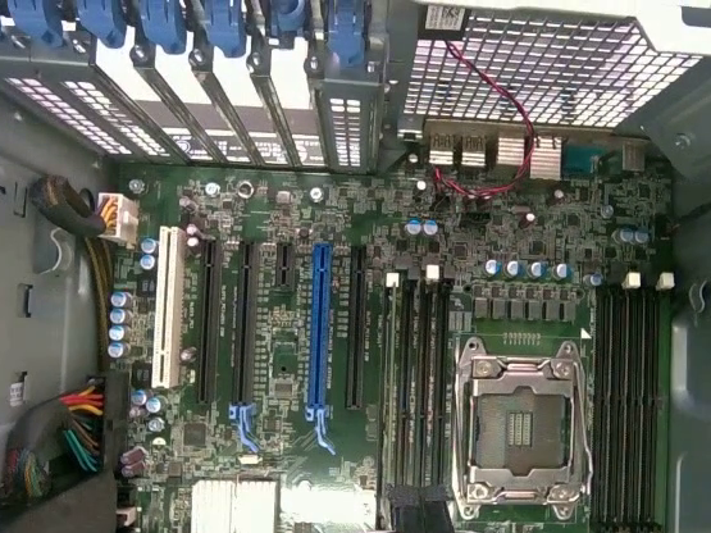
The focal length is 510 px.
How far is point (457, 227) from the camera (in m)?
0.295
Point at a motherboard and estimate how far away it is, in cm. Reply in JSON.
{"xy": [336, 338], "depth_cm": 28.8}
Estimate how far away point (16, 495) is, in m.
0.204
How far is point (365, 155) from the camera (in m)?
0.263
